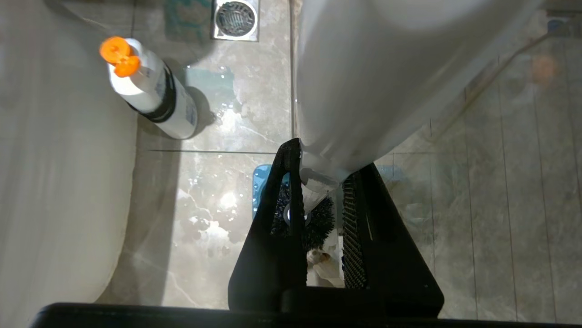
**Question:** Taking 88 centimeters as the threshold, is the floor drain located at (x=236, y=17) beyond it from the camera? Return a boolean.
**Answer:** false

**Question:** How far are the cleaner bottle located at (x=150, y=96) and the floor drain located at (x=236, y=17) from each other?
**Answer:** 33.9 centimeters

**Question:** How far is the cleaner bottle located at (x=150, y=96) from me, looking through this camera?
**Answer:** 37.4 centimeters

**Question:** Given pixel (x=484, y=295) and pixel (x=139, y=105), return the one farther from the camera.
**Answer:** pixel (x=484, y=295)

**Question:** Along the viewing direction, how far away is pixel (x=72, y=142)?
**Answer:** 38.0 centimeters

**Question:** How far back from the lens is pixel (x=142, y=57)?
**Answer:** 35.0 centimeters

